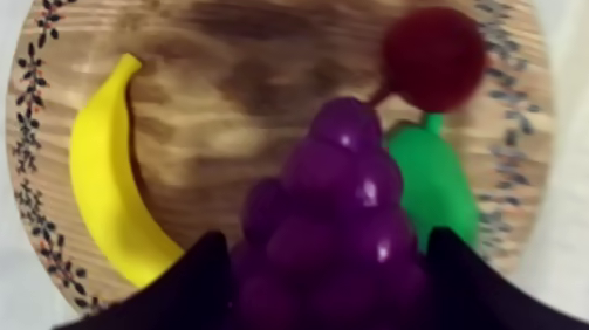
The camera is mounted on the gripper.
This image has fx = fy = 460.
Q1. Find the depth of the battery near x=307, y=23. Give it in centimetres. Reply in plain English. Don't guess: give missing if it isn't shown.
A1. missing

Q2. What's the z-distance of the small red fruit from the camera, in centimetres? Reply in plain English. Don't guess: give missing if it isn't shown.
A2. Roughly 17.0 cm from the viewpoint.

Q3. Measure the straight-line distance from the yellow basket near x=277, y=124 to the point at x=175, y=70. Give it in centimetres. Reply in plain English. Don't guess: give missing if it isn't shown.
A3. missing

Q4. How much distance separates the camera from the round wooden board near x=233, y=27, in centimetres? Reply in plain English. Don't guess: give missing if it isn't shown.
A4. The camera is 21.9 cm from the round wooden board near x=233, y=27.

